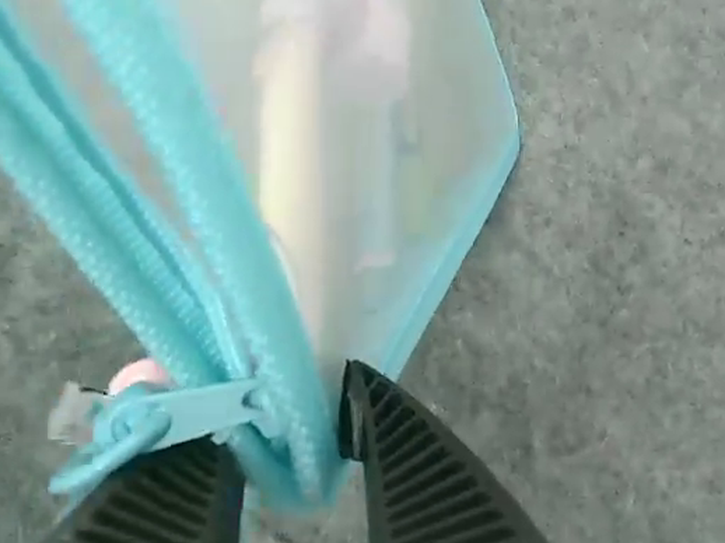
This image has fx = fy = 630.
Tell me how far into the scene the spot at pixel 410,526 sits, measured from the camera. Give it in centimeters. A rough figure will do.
Close to 9 centimeters.
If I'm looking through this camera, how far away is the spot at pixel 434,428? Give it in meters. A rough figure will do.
Looks like 0.11 meters.
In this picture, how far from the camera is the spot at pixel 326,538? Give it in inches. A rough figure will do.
Depth: 8 inches.
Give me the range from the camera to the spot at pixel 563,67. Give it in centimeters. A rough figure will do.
It's 28 centimeters away.
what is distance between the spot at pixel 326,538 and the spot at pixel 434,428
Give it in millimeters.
They're about 126 millimeters apart.
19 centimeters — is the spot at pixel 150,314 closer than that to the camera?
yes
